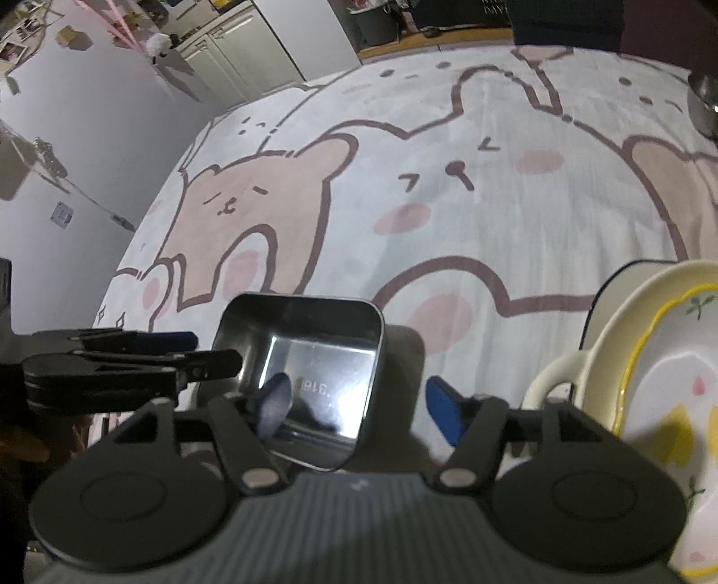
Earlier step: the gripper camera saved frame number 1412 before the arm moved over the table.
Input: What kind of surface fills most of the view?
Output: It is a table covered with a pale cloth printed with cartoon bears.
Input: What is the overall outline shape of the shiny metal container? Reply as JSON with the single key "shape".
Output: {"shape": "rounded rectangle"}
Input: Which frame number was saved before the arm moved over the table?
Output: Frame 1412
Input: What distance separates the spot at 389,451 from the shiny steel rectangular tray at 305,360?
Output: Approximately 0.098 metres.
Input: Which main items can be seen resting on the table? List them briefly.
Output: A metal tray and some dishes
